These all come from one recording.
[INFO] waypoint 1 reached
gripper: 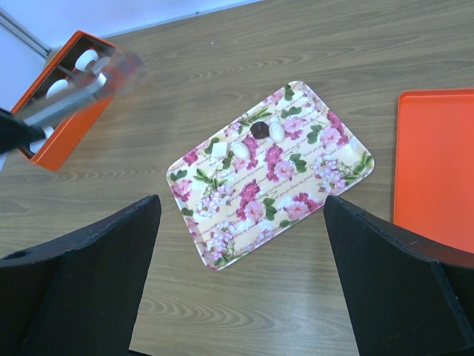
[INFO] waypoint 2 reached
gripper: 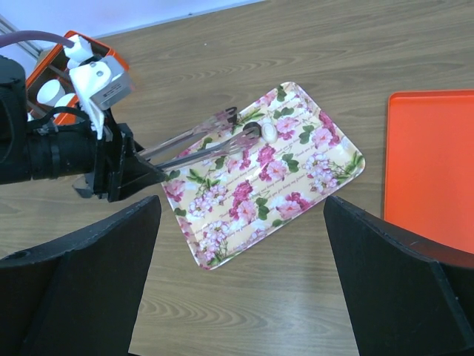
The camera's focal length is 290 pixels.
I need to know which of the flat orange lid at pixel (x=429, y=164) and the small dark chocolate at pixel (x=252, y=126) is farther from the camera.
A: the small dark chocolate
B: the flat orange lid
A
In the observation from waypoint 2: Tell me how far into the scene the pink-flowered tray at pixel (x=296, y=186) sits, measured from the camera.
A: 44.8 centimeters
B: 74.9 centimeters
A
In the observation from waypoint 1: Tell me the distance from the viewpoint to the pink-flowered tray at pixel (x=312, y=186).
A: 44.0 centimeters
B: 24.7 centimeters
A
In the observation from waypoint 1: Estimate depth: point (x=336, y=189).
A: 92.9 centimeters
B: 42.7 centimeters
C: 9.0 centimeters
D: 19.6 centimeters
B
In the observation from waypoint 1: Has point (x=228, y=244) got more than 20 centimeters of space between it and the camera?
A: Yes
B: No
A
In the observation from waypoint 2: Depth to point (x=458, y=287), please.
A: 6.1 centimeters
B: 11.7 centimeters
A
